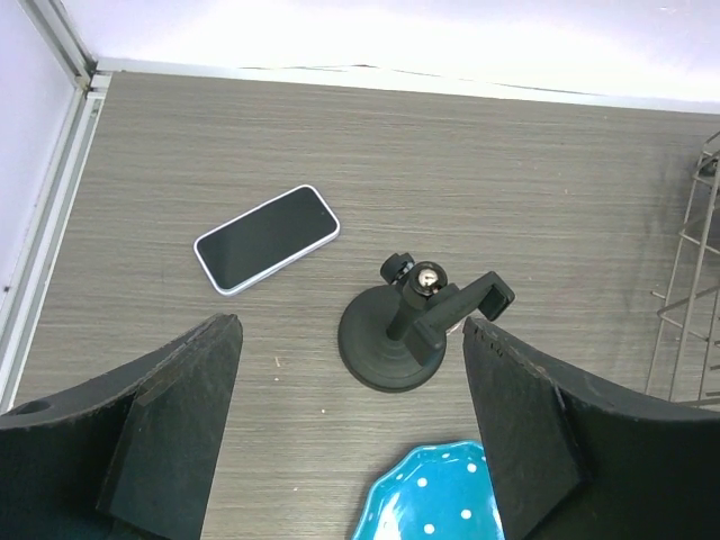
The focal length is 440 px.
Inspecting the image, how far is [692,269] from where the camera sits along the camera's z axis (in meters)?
0.52

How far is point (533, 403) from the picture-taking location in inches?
3.62

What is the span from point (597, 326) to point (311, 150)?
0.39 meters

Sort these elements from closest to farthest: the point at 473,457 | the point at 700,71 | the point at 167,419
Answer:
the point at 167,419 → the point at 473,457 → the point at 700,71

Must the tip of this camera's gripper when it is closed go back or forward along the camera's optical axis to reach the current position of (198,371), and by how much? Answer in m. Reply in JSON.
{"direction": "back", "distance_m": 0.041}

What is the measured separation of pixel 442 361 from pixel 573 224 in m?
0.24

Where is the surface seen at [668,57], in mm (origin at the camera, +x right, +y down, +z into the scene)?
(418, -291, 593)

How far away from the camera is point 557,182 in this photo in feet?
1.82

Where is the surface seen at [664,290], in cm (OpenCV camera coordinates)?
(35.4, 2.1, 51.0)

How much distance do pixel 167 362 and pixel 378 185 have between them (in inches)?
17.98

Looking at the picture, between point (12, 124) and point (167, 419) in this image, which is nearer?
point (167, 419)

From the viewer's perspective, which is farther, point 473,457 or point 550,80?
point 550,80

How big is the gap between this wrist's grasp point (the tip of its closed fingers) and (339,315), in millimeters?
321

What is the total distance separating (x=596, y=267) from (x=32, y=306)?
2.043 feet

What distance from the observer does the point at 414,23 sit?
557 mm

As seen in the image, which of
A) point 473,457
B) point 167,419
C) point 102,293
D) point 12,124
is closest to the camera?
point 167,419

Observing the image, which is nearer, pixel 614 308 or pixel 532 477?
pixel 532 477

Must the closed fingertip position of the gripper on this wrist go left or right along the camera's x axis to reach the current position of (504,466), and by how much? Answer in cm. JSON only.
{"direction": "right", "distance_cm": 3.9}

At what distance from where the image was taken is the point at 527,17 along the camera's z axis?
0.55 metres

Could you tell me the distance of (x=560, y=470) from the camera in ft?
0.26

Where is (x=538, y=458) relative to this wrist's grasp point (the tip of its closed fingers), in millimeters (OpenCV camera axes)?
(40, 20, -60)

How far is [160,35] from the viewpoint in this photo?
1.886ft

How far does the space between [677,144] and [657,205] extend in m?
0.11

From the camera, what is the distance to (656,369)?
18.62 inches

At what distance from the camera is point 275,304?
18.36 inches

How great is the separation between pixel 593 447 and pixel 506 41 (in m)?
0.62

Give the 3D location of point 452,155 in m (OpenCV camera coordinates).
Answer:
(0.116, -0.147, 0.558)
